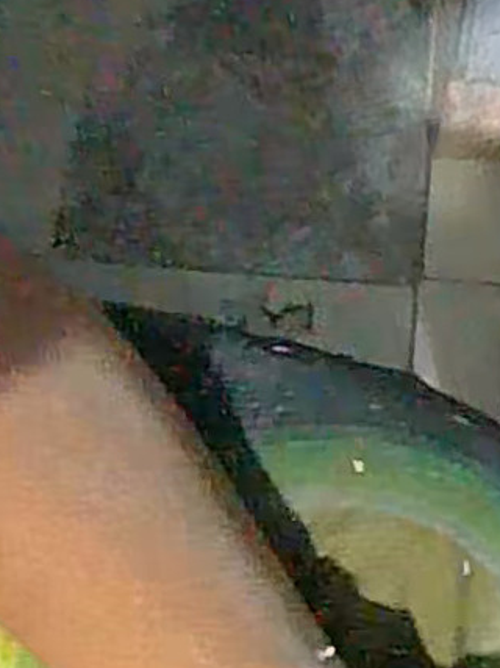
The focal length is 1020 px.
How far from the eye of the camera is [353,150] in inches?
45.78

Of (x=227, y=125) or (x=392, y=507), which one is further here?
(x=227, y=125)

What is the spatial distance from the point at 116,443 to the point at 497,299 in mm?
861

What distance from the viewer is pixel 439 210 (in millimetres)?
1110

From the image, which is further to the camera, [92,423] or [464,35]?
[464,35]

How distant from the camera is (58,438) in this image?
30.1 centimetres

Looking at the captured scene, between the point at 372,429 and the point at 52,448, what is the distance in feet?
0.334

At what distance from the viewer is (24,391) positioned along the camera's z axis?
12.05 inches

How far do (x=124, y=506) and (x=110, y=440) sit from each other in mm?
21

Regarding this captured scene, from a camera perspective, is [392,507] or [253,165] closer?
[392,507]

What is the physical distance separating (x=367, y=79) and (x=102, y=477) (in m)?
1.025

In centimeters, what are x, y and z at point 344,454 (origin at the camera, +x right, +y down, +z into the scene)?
(3.0, 3.8, 32.5)

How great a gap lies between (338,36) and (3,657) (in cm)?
102.9

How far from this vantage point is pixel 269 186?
3.884ft

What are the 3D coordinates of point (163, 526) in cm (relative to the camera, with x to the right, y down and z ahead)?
(-2.4, 5.4, 29.1)

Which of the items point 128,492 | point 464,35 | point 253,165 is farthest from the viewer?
point 253,165

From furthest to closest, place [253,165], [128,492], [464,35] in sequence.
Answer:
[253,165], [464,35], [128,492]

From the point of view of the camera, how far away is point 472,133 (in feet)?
3.530

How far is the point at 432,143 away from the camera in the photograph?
1120mm

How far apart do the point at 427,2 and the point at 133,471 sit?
1.103 meters

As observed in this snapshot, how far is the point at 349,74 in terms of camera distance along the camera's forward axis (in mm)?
1236

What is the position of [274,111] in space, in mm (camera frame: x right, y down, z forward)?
(30, -270, 1239)

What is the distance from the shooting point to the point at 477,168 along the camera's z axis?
3.580 feet
